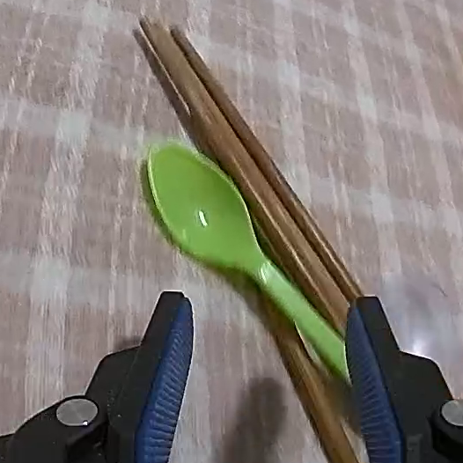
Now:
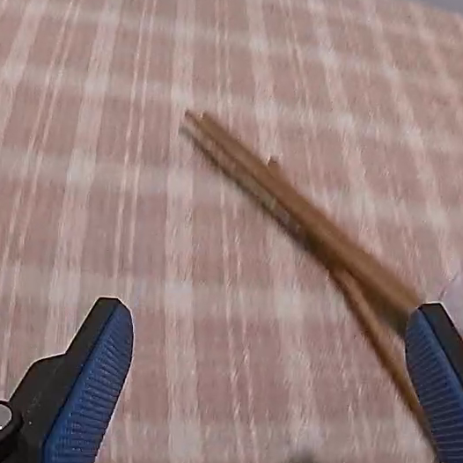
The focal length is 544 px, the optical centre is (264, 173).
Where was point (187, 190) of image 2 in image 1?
[82, 133]
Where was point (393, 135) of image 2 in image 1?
[342, 100]
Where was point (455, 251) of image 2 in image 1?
[397, 249]
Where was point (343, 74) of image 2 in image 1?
[295, 18]
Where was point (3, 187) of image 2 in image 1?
out of view
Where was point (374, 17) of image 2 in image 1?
out of view
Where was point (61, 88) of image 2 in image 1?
out of view
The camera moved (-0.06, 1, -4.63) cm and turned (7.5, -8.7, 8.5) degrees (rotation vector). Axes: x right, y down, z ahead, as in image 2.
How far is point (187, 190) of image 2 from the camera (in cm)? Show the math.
In image 1: (82, 133)
Lens distortion: too large to triangulate
Estimated depth ≈ 20.9 cm
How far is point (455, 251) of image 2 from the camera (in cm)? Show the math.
In image 1: (397, 249)
Lens distortion: too large to triangulate
Estimated depth ≈ 23.2 cm
